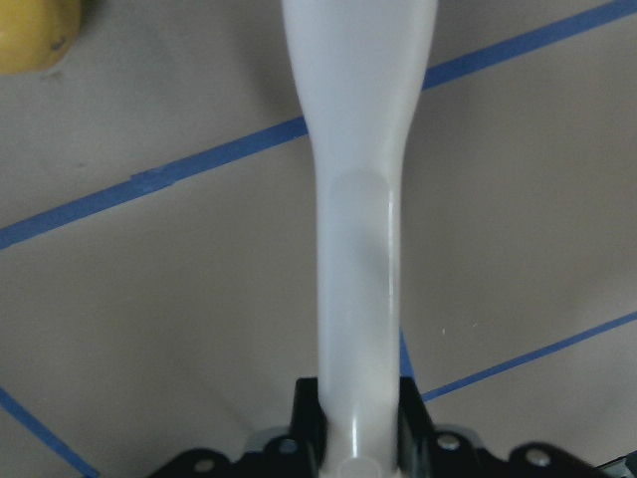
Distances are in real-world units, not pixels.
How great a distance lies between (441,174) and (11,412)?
0.303 m

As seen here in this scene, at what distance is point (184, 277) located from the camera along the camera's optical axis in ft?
0.866

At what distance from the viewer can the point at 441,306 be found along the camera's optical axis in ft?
1.035

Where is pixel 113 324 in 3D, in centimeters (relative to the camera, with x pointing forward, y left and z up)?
(27.0, 12.4, -5.2)

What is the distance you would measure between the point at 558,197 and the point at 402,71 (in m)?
0.217

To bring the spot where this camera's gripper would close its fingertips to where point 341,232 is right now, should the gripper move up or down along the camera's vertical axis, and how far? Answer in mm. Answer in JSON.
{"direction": "up", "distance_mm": 61}

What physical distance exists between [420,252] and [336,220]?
17.0 centimetres

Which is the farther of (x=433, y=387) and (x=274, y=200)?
(x=433, y=387)

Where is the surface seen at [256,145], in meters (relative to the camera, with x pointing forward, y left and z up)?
(0.232, 0.034, 0.045)

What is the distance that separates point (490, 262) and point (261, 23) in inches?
8.01

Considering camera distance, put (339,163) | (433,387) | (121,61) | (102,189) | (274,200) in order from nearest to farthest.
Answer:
(339,163), (121,61), (102,189), (274,200), (433,387)

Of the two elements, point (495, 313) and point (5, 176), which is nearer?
point (5, 176)

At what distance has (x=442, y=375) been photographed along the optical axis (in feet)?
1.170

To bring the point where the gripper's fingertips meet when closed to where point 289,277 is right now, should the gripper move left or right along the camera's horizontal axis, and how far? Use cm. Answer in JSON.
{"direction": "left", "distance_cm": 3.2}

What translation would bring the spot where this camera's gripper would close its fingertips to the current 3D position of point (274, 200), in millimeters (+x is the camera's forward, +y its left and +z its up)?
(91, 38, 79)

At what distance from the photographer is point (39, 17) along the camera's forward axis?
154 millimetres

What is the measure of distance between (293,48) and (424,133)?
0.459 ft

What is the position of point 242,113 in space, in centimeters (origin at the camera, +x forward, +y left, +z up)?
(22.2, 4.0, 5.9)

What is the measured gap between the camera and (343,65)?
0.117 meters

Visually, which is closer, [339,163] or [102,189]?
[339,163]

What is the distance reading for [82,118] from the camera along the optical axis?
0.208m

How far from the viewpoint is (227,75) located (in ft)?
0.695

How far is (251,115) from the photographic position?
0.224 m

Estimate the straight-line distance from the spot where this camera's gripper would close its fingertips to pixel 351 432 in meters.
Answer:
0.028

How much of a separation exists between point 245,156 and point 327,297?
12.5cm

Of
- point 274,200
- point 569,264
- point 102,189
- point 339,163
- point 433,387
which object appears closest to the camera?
point 339,163

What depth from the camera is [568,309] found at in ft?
1.142
